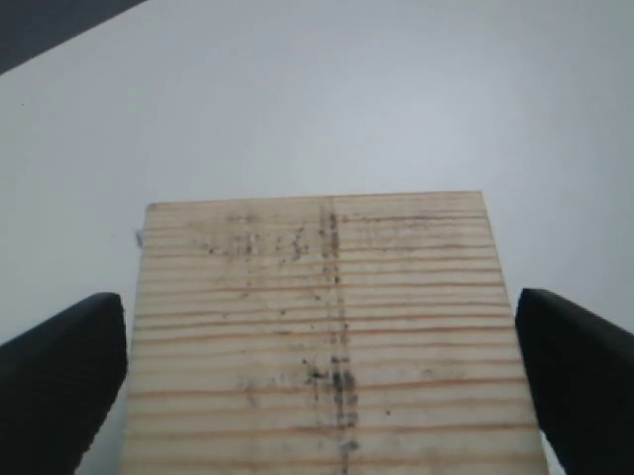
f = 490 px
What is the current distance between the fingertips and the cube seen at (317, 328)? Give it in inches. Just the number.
0.8
